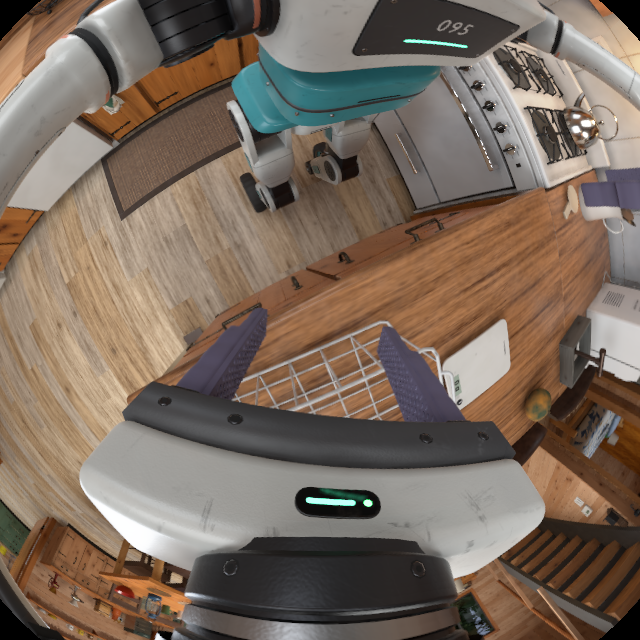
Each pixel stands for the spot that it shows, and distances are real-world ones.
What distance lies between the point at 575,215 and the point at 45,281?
2.787 meters

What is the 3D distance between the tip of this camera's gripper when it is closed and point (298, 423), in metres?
0.139

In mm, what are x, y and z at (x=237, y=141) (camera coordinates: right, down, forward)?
(-436, -944, 1076)

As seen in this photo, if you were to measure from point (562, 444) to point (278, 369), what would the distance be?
2904 mm

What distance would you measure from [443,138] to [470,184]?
0.722 feet

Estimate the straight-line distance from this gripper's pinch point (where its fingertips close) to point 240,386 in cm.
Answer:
30.6

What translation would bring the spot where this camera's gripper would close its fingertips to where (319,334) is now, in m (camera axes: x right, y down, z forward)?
(-0.004, 0.017, 0.244)

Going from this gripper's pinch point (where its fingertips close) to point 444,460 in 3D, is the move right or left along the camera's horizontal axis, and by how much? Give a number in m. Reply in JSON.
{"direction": "right", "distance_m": 0.033}

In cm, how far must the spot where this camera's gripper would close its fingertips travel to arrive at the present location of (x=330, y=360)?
26.3

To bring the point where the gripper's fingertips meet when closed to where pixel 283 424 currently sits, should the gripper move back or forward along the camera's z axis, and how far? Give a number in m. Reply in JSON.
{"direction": "back", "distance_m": 0.138}

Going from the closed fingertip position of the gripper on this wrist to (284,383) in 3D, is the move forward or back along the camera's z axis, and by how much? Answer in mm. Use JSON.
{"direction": "forward", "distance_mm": 255}

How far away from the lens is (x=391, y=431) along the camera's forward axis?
72mm

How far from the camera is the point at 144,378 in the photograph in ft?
4.210

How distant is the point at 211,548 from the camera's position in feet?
0.108

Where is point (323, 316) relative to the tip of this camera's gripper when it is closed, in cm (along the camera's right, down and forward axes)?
(0.3, -1.5, 23.8)

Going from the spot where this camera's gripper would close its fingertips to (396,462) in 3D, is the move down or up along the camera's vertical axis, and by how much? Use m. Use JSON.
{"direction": "down", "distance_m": 0.030}

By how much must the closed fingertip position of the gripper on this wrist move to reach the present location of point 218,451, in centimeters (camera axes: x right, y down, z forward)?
(-2.9, 2.4, -15.3)

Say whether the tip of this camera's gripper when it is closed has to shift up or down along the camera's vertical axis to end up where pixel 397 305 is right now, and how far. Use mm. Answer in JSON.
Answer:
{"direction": "up", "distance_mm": 36}

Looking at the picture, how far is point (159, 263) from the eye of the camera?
3.807 feet

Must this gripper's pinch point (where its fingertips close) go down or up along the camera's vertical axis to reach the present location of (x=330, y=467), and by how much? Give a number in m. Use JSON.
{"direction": "down", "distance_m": 0.028}
